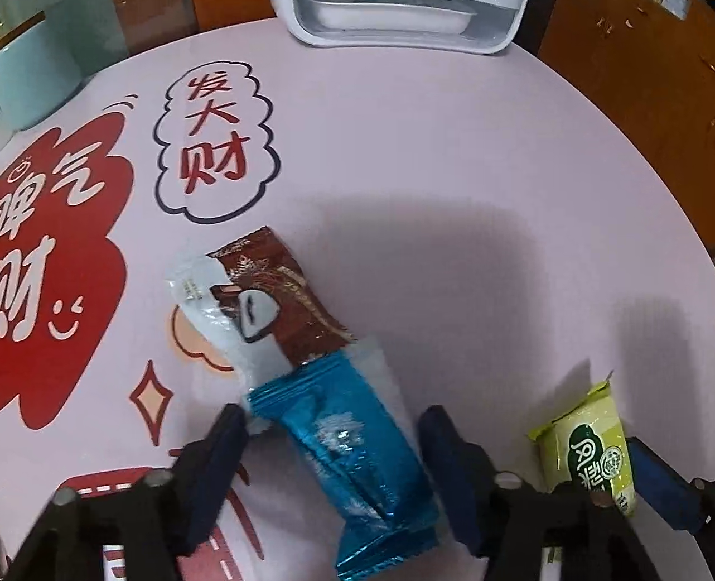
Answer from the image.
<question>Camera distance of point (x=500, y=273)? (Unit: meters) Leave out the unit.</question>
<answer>0.152</answer>
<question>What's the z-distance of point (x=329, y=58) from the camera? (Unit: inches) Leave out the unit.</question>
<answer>9.7</answer>
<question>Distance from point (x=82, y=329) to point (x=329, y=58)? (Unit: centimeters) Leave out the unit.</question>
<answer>27.2</answer>
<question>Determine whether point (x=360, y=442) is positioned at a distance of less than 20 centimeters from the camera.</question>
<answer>yes</answer>
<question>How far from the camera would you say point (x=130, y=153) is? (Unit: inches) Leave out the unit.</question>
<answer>7.0</answer>
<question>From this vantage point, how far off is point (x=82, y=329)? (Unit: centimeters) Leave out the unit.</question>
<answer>11.9</answer>
